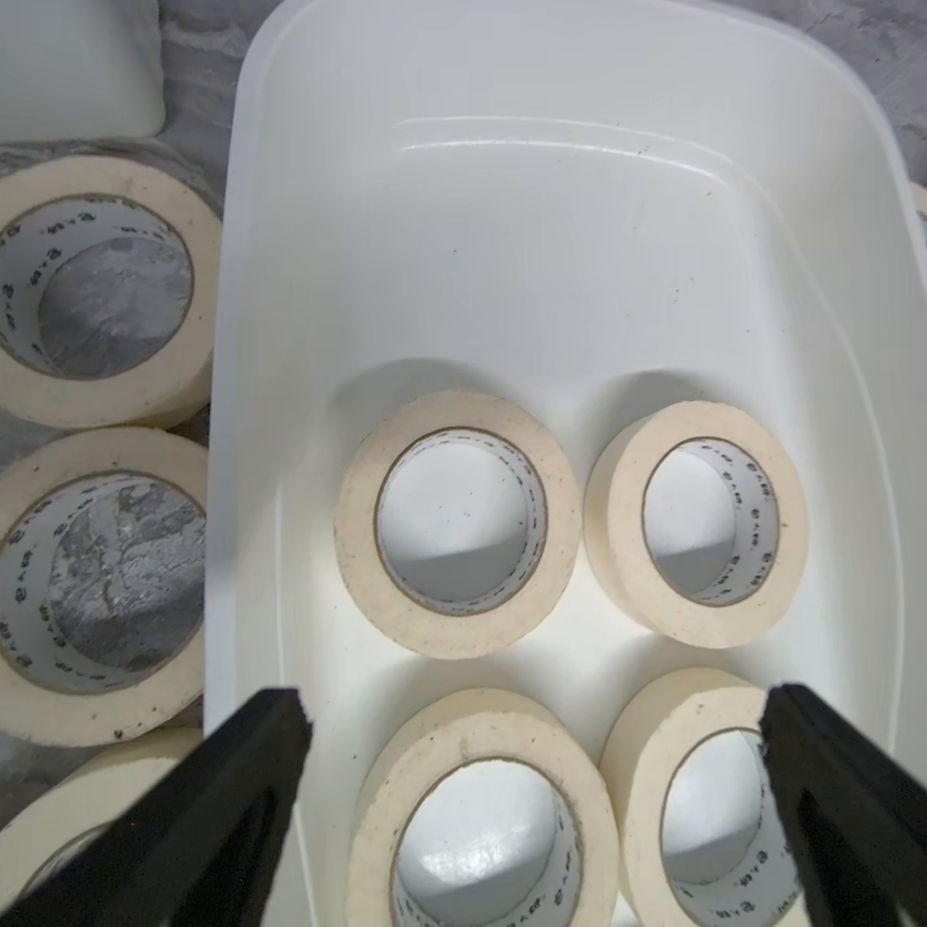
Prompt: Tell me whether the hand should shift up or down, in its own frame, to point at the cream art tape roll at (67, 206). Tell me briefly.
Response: The gripper should go up.

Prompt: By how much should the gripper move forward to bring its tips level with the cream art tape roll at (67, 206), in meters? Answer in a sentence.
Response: The axial distance from the jaws to the cream art tape roll at (67, 206) is 0.193 m.

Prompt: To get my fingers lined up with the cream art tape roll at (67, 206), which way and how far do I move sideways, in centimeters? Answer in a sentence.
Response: The side-to-side move that centers the gripper on the cream art tape roll at (67, 206) is 20.9 cm left.

